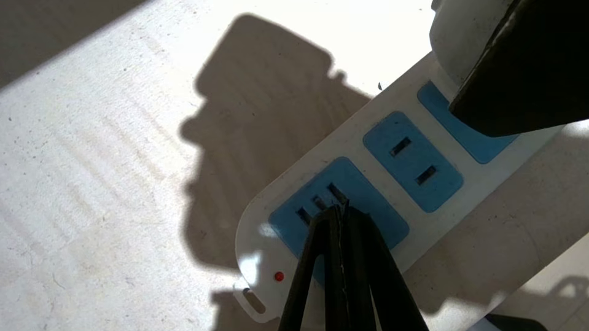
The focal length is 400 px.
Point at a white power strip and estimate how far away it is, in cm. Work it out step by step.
Pixel: (265, 257)
Edges: (331, 133), (428, 249)
Apparent size = sqrt((428 - 331)^2 + (249 - 133)^2) = 151 px
Actual size: about 5.5 cm
Depth = focal length * actual size / apparent size = 400 * 5.5 / 151 = 14.6 cm
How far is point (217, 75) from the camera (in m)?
0.179
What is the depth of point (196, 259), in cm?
17.2
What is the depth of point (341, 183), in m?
0.146
